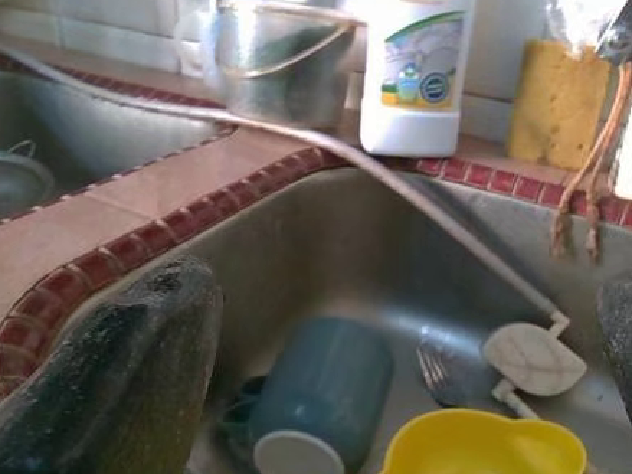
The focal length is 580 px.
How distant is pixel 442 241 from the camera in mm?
456

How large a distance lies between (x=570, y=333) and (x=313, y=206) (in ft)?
0.739

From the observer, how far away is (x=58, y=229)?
1.118 ft

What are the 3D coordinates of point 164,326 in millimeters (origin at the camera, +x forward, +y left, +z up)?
(76, 19, -11)

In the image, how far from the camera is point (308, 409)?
34.9 cm

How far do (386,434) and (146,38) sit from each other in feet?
1.714

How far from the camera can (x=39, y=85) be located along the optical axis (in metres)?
0.676

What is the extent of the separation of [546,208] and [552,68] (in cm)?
10.6

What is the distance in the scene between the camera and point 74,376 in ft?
0.214

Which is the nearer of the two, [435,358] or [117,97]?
[435,358]

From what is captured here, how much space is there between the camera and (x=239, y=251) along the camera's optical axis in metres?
0.397

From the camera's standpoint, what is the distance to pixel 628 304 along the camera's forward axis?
0.278 ft

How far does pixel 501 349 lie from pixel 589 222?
118 mm

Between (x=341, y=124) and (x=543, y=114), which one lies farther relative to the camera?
(x=341, y=124)

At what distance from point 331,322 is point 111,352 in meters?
0.352

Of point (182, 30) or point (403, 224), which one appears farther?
point (182, 30)

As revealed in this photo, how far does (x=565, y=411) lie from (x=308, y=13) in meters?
0.361

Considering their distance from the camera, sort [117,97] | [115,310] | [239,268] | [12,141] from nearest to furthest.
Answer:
[115,310]
[239,268]
[117,97]
[12,141]

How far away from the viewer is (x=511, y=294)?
1.455ft

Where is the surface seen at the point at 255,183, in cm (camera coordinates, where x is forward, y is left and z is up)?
(41.4, 4.1, 3.7)

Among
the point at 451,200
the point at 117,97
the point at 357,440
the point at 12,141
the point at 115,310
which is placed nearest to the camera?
the point at 115,310

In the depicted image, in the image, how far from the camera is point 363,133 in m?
0.461

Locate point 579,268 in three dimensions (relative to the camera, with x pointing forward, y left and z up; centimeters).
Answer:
(41.5, -19.8, -2.3)
